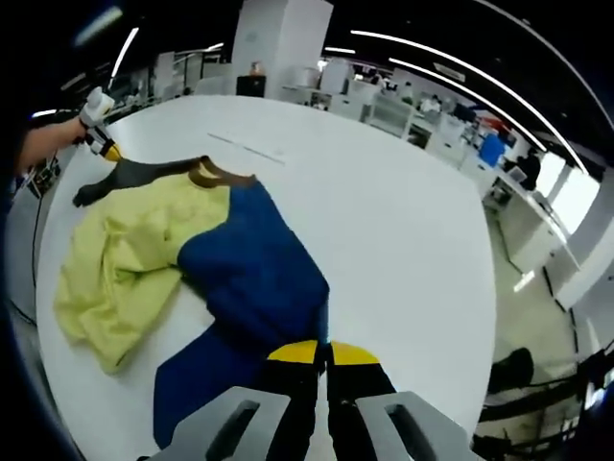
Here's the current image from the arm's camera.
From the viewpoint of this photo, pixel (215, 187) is 259 mm away.
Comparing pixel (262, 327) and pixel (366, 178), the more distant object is pixel (366, 178).
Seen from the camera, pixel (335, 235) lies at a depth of 247 mm.
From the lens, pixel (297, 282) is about 182 mm away.
